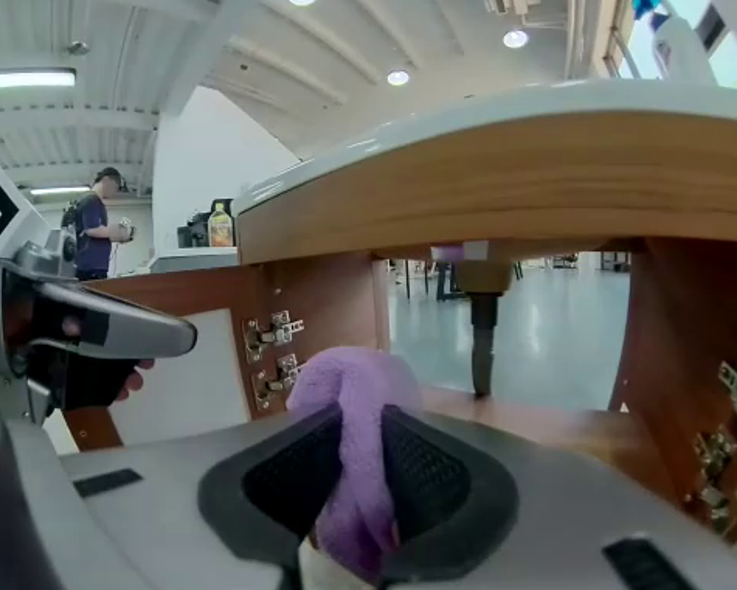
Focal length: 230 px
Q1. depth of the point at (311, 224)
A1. Around 0.214 m

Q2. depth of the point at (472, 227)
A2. Around 0.135 m

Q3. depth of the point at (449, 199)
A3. Around 0.140 m

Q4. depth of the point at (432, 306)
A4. Around 1.759 m

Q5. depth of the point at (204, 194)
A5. Around 2.721 m

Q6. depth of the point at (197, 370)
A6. Around 0.238 m

